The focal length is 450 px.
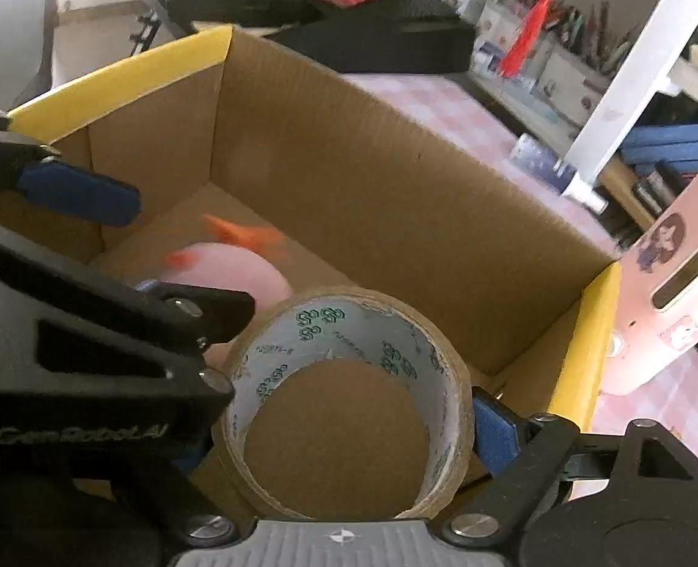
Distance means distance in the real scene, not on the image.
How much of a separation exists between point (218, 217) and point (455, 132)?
0.29 m

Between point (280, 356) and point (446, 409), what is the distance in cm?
5.6

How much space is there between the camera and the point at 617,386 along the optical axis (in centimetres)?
28.8

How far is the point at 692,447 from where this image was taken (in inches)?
11.52

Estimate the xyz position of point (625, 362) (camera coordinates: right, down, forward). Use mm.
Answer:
(192, 54, 271)

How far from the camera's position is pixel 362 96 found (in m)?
0.21

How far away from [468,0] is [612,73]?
279mm

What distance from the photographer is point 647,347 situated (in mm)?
255

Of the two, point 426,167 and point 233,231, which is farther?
point 233,231

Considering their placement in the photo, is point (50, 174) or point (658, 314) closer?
point (50, 174)

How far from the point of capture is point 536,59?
0.60 m

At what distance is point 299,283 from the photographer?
0.28m

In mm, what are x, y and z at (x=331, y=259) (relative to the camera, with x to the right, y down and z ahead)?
(-11, -15, 290)

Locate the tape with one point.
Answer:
[350,362]

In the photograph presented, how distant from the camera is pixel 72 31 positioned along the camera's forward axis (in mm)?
1731

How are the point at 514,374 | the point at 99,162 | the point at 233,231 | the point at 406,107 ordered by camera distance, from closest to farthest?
the point at 99,162 < the point at 514,374 < the point at 233,231 < the point at 406,107

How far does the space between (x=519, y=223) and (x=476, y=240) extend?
0.03 m

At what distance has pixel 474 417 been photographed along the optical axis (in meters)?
0.12
